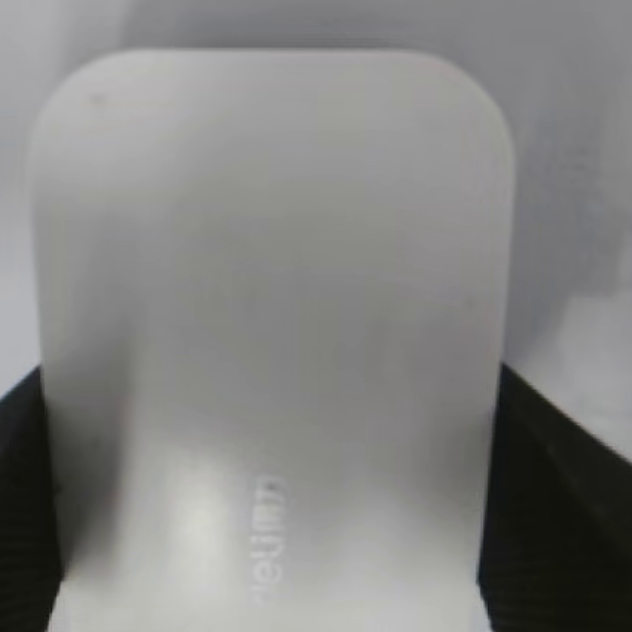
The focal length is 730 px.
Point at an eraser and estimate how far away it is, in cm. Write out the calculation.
Location: (271, 260)
Opposite edges: (42, 340), (501, 340)
Apparent span = 501 - 42 = 459 px
Physical span: about 6.2 cm
Depth = focal length * physical span / apparent span = 730 * 6.2 / 459 = 9.9 cm
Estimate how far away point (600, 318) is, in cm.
13.8
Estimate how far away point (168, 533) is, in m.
0.105
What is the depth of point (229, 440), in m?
0.101
